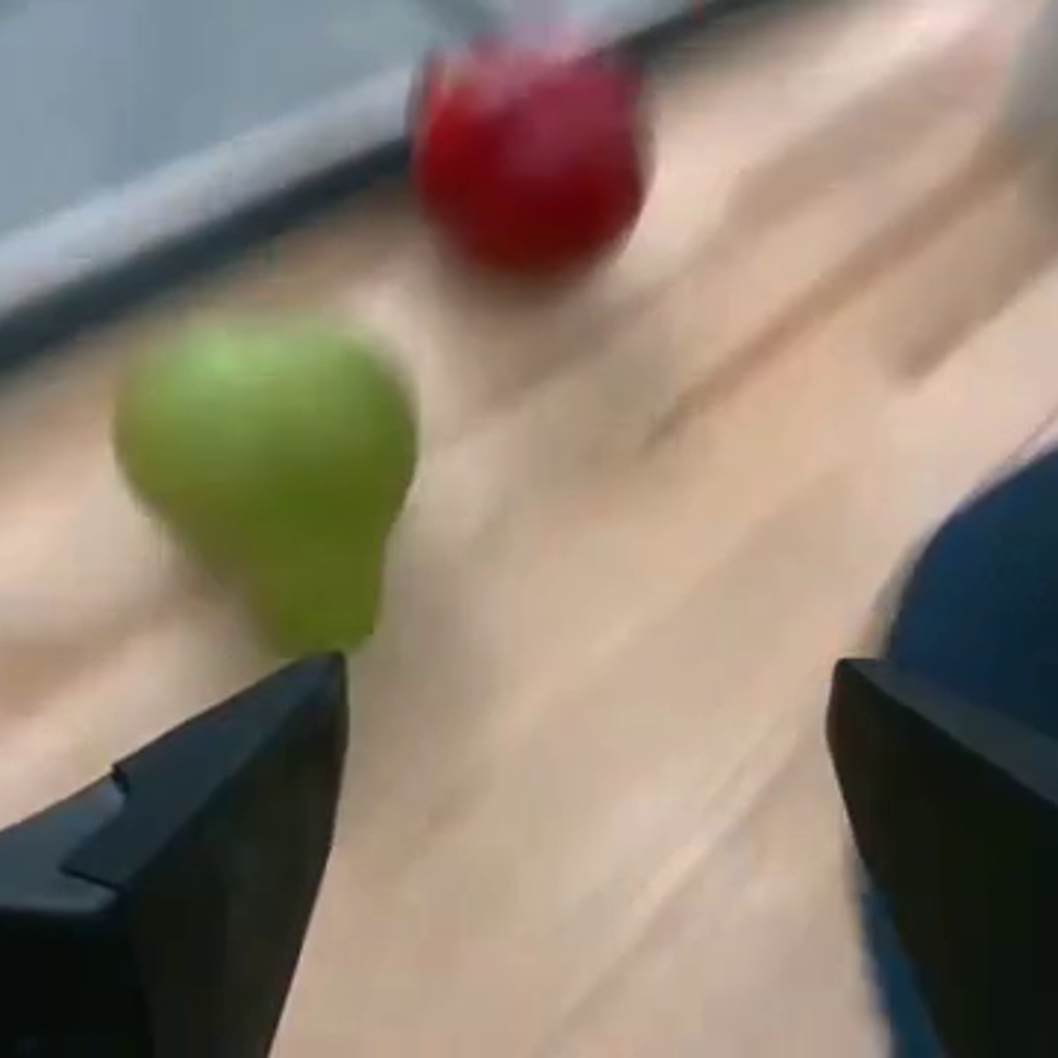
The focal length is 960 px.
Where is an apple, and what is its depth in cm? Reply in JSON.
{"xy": [530, 163], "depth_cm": 31.1}
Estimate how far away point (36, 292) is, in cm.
32.1
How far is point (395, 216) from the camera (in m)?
0.370
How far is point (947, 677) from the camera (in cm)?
32.3
